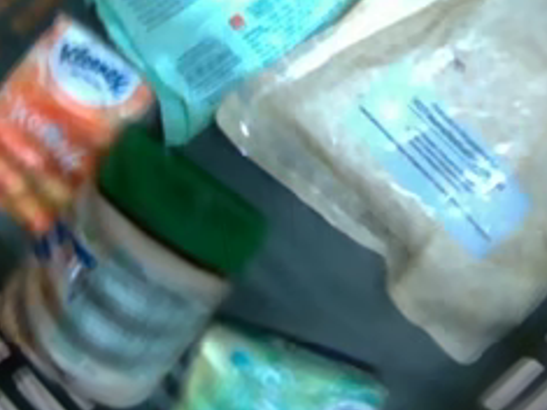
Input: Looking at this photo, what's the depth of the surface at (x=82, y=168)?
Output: 0.289 metres
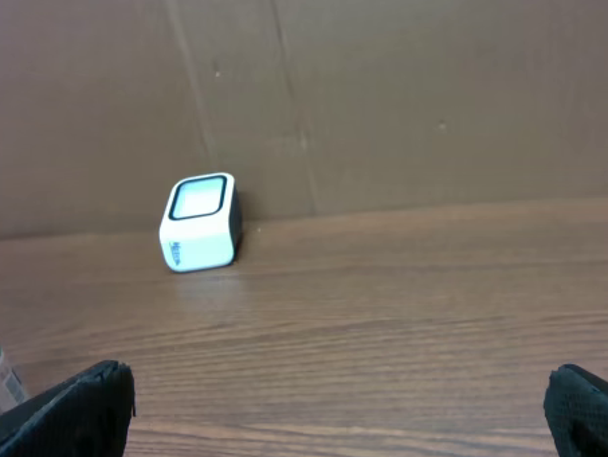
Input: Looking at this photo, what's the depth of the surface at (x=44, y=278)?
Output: 0.647 metres
